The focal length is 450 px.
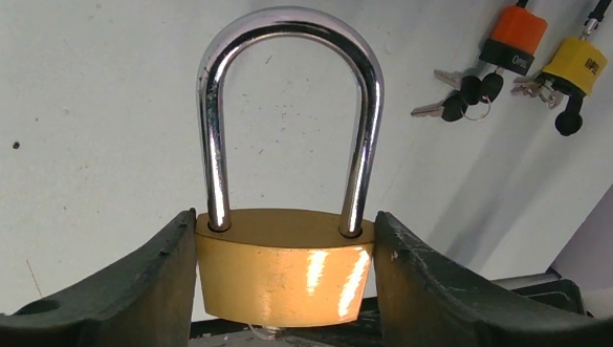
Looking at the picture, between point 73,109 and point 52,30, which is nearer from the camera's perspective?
point 52,30

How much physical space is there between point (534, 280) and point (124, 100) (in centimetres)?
67.5

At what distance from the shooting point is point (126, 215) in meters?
0.271

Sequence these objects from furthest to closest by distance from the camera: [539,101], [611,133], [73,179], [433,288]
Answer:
1. [611,133]
2. [539,101]
3. [73,179]
4. [433,288]

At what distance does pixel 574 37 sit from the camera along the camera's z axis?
389mm

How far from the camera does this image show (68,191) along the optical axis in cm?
24.4

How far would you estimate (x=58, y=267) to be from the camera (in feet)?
0.881

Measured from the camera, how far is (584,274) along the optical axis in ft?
2.300

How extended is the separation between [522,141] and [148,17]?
1.228ft

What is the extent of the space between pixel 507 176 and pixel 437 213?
0.303 ft

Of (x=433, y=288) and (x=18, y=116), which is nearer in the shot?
(x=433, y=288)

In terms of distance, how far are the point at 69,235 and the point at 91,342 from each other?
22.8 centimetres

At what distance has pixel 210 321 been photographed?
366mm

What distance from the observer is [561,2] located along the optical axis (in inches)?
14.05

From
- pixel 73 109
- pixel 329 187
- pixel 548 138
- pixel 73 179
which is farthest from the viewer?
pixel 548 138

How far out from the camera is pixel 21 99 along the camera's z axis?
20.6 cm

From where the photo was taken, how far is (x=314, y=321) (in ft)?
0.478

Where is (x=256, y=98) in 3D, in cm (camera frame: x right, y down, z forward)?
(-3.0, -4.5, 26.9)

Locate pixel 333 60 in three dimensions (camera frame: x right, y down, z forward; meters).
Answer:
(0.017, -0.071, 0.282)

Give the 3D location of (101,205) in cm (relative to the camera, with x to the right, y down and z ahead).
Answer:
(-12.0, 1.9, 25.9)

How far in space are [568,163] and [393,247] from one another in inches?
19.63

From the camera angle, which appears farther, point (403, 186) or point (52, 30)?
point (403, 186)

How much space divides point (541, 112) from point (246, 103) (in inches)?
12.20
